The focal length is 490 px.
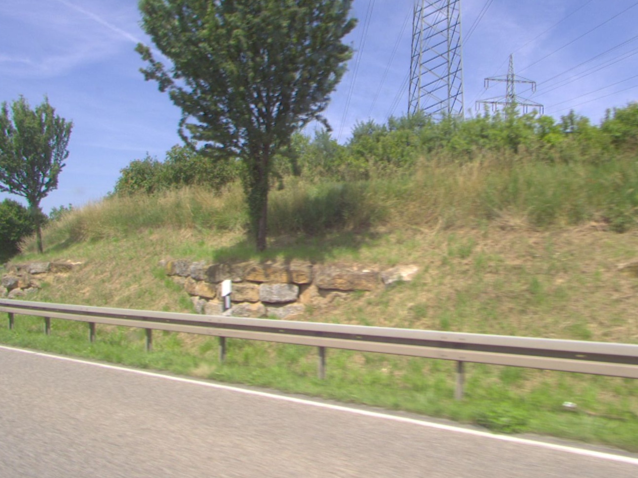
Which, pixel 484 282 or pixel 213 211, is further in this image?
pixel 213 211

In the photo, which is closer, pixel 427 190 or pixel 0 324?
pixel 427 190

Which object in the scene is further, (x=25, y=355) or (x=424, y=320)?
(x=25, y=355)

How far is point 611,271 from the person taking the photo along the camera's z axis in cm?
740

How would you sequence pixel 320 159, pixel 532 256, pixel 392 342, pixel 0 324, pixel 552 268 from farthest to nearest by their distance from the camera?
pixel 320 159 > pixel 0 324 > pixel 532 256 > pixel 552 268 > pixel 392 342

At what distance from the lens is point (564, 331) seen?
6719 millimetres

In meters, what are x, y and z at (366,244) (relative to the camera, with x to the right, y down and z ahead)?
(1.12, 0.13, 11.15)

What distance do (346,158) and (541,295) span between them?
26.5 feet

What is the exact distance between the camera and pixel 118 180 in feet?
75.6

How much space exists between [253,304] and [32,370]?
157 inches

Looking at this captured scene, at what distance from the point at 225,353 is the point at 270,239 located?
5.58 metres

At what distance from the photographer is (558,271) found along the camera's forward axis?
26.4ft

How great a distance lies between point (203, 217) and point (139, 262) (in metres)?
2.25

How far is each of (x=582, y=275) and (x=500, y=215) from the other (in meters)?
2.64

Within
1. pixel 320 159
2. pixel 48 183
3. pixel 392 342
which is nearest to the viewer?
pixel 392 342

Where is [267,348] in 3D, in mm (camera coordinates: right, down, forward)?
(-918, 1942, 9053)

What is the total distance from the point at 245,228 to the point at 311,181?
3038 millimetres

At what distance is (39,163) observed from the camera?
19206 mm

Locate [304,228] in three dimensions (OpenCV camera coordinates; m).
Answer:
(-0.35, -0.26, 12.92)

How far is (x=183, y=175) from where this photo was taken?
1861cm

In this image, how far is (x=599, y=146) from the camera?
1064 centimetres

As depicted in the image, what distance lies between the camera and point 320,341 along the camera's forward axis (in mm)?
6423

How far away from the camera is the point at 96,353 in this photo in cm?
894
